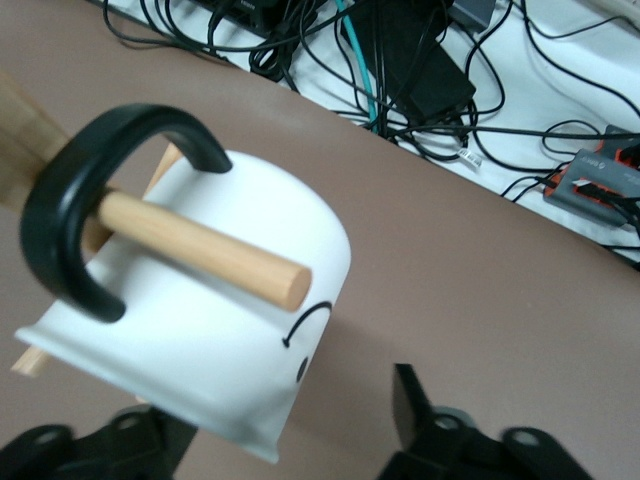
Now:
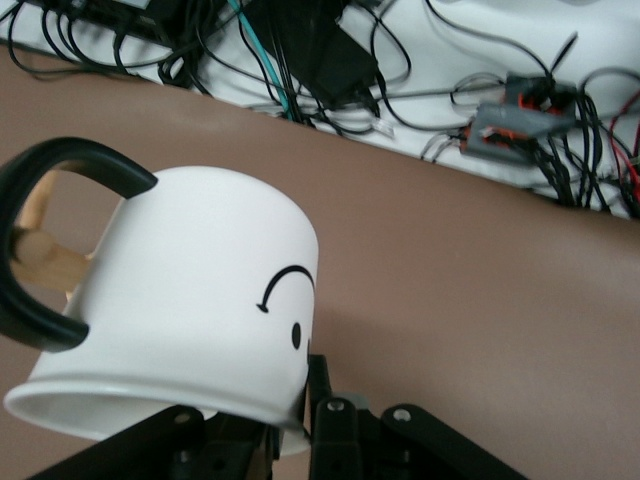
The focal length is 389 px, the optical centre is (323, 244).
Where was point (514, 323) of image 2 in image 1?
[579, 389]
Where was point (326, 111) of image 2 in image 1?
[413, 131]
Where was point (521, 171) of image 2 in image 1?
[604, 229]
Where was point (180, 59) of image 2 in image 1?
[271, 50]
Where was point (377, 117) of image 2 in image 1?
[464, 147]
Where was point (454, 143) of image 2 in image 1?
[537, 188]
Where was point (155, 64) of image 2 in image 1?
[247, 51]
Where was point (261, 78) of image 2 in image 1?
[350, 82]
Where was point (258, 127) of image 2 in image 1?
[341, 134]
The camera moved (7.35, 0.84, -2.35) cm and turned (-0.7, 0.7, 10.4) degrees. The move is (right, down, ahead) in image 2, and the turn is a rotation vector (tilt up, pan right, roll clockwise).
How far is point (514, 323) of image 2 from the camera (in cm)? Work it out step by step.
Match in image 1: (579, 389)
Lens distortion: small
With the camera's turn undone = (579, 389) rotated by (0.7, -0.7, -10.4) degrees = (593, 335)
Parallax in x = 593 - 514 = 79 px
Pixels from centre = 593 - 323 = 270 px
Depth = (focal length * move right - pixels from centre * move ahead) / parallax = (389 * 7.35 - 270 * (-2.35)) / 79 = (2859.15 - (-634.5)) / 79 = 3493.65 / 79 = 44.2 cm
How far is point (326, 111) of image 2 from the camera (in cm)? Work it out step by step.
Match in image 1: (413, 131)
Lens distortion: small
With the camera's turn undone = (413, 131) rotated by (0.7, -0.7, -10.4) degrees = (386, 112)
Parallax in x = 386 - 326 = 60 px
Pixels from centre = 386 - 323 = 63 px
Depth = (focal length * move right - pixels from centre * move ahead) / parallax = (389 * 7.35 - 63 * (-2.35)) / 60 = (2859.15 - (-148.05)) / 60 = 3007.2 / 60 = 50.1 cm
